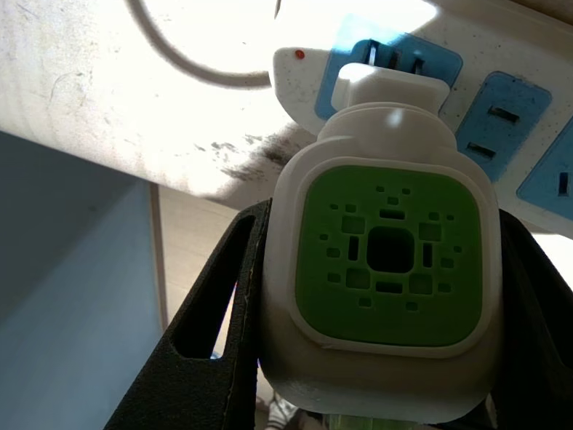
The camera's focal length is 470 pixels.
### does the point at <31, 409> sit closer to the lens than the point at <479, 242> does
No

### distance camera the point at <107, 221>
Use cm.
117.8 centimeters

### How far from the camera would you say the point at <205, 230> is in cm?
142.1 centimeters

